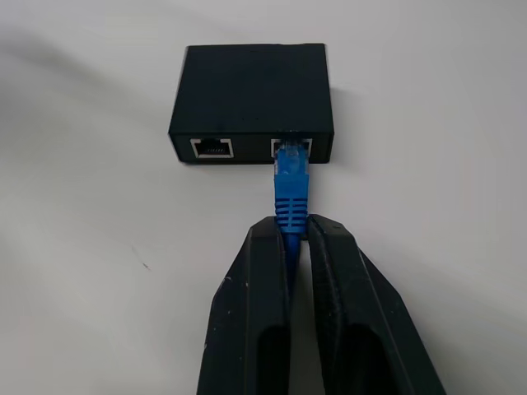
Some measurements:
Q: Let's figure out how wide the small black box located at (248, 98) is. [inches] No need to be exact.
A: 2 inches
